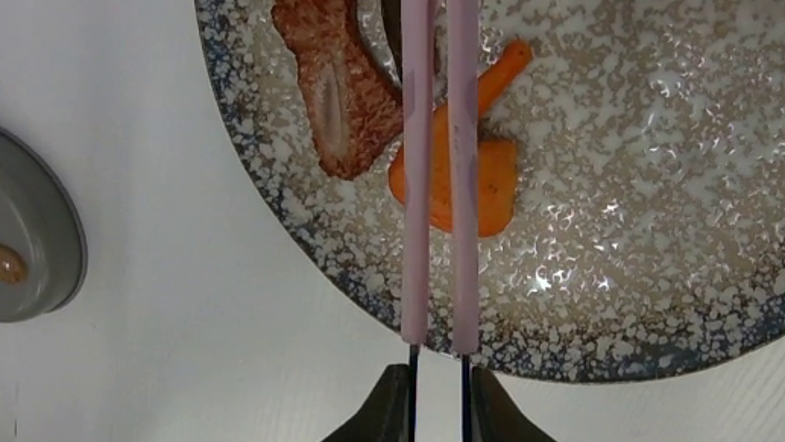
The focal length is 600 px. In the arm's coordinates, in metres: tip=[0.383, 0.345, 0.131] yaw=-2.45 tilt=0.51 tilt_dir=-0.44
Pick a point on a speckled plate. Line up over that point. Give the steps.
Speckled plate: at (720, 132)
Where the gripper would land: (506, 239)
Error right in the picture ≈ 0.077 m
Error up in the picture ≈ 0.047 m
Picture right, in the arm's axes = (cos(yaw), sin(yaw)) = (cos(-2.45), sin(-2.45)) = (-0.770, -0.638)
Picture up, in the arm's axes = (-sin(yaw), cos(yaw)) = (0.638, -0.770)
Move = error right * picture right + error up * picture up = 0.077 * (-0.770, -0.638) + 0.047 * (0.638, -0.770) = (-0.029, -0.085) m
Goal = tip + move = (0.383, 0.345) + (-0.029, -0.085) = (0.354, 0.260) m
Length of the move = sqrt((-0.029)^2 + (-0.085)^2) = 0.090 m
Lined up before the move (within 0.02 m)? 0.090 >= 0.02, so no
